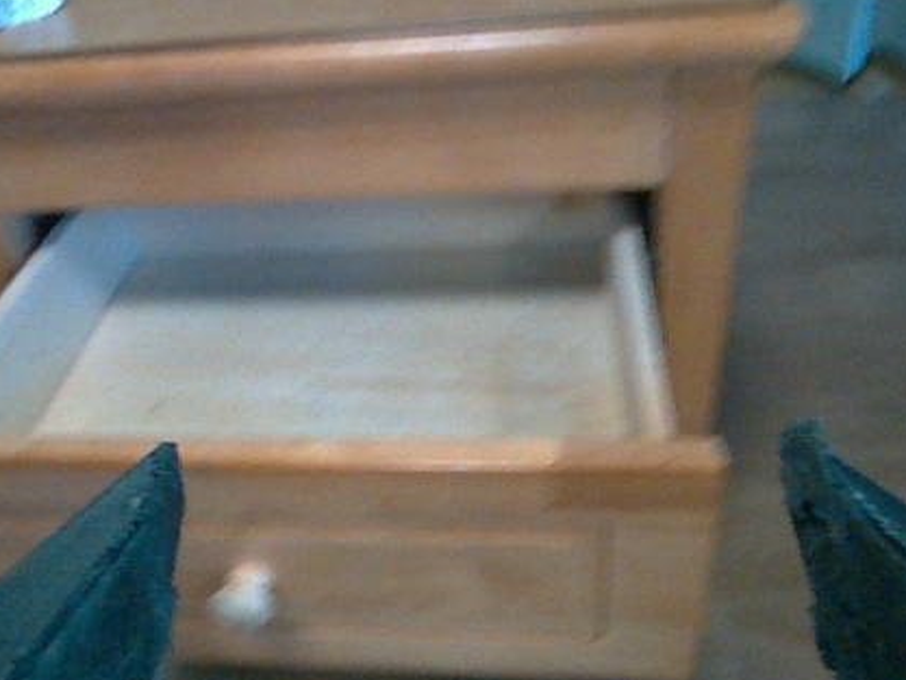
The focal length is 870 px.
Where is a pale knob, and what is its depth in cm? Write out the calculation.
Position in the image: (246, 602)
Edge pixels: (243, 563), (243, 628)
Apparent span = 628 - 563 = 65 px
Physical span ≈ 2.5 cm
Distance = focal length · physical span / apparent span = 870 · 2.5 / 65 = 33.5 cm
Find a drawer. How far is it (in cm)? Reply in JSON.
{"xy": [444, 476], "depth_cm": 31.3}
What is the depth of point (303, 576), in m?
0.361
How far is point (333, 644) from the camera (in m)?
0.389
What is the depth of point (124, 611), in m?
0.081
